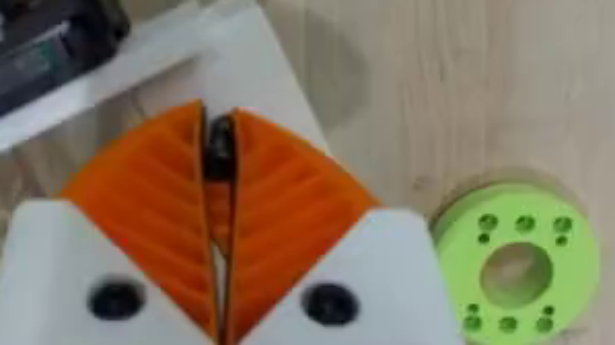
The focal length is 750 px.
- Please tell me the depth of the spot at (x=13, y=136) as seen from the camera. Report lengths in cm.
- Close to 17.6 cm.
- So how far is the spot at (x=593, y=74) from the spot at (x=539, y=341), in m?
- It comes to 0.155 m.
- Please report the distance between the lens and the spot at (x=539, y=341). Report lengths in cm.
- Estimated at 45.8 cm.
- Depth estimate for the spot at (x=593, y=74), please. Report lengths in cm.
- Its depth is about 40.7 cm.
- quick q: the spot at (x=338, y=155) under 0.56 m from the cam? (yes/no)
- Yes.
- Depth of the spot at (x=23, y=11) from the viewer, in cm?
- Maybe 17.8 cm.
